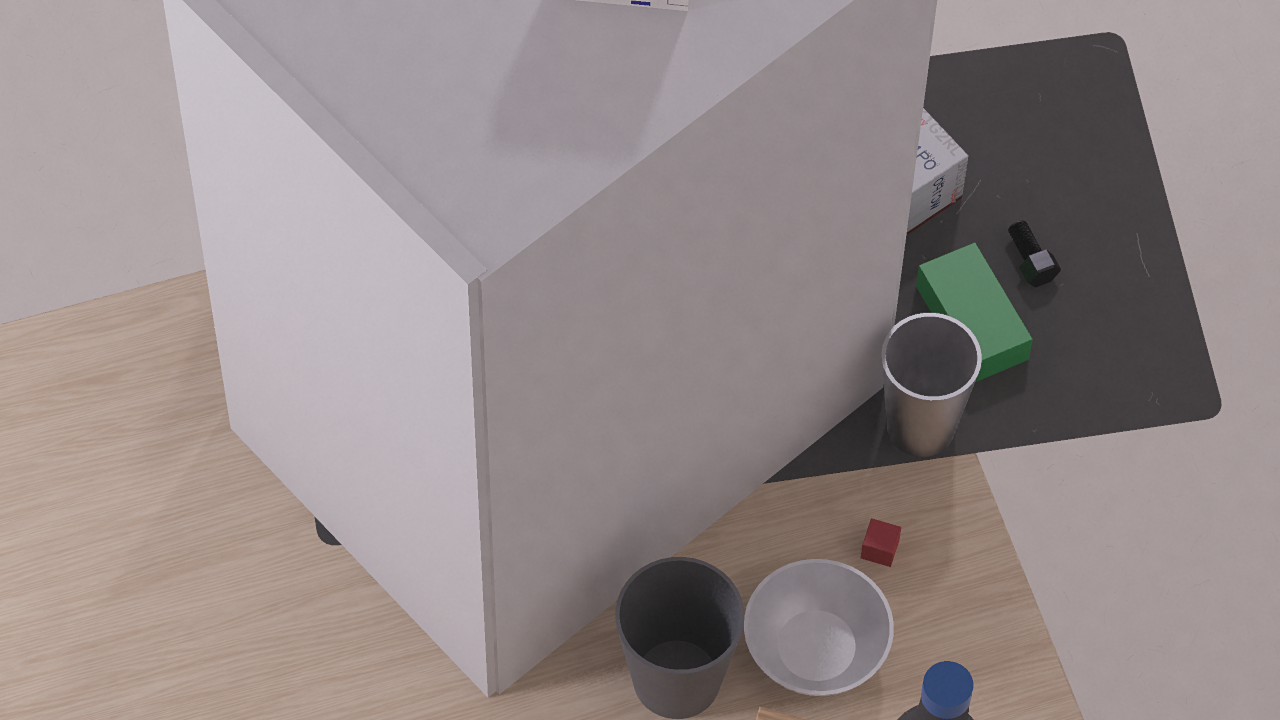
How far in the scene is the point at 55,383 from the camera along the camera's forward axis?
312.1 centimetres

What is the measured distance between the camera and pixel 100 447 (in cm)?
309.5

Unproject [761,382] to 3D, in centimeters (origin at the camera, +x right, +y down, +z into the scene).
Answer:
(8.5, 1.6, 293.6)

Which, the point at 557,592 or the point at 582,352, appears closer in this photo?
the point at 582,352

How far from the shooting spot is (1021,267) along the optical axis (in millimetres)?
3162

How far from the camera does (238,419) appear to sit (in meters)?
3.071

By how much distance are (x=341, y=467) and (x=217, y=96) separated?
386mm

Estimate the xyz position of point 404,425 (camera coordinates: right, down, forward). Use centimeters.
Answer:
(-15.5, 4.3, 275.4)

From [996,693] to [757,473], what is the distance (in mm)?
238

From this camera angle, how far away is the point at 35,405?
122.50 inches

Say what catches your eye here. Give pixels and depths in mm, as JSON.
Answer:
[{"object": "bowl", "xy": [818, 627], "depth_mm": 3026}, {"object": "block", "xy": [976, 306], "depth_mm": 3124}]

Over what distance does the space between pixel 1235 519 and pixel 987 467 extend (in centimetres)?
24.6

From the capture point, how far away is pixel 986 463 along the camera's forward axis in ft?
13.430

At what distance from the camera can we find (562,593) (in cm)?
294.8

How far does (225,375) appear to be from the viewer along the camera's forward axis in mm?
3025

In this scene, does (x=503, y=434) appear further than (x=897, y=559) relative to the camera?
No

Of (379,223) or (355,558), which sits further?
(355,558)

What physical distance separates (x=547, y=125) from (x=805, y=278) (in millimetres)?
372
